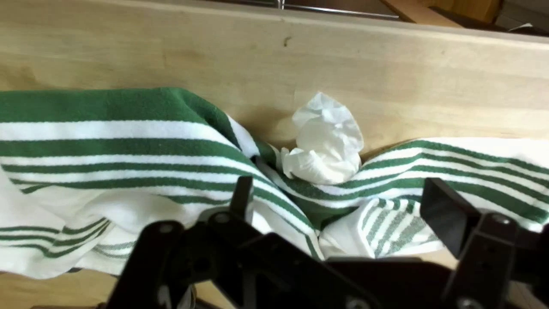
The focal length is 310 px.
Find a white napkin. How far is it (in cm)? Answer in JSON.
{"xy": [323, 162], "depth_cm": 23.0}
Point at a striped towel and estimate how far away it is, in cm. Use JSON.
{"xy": [122, 159], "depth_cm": 21.0}
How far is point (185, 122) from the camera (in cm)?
21.4
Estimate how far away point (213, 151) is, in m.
0.216
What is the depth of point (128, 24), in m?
0.219
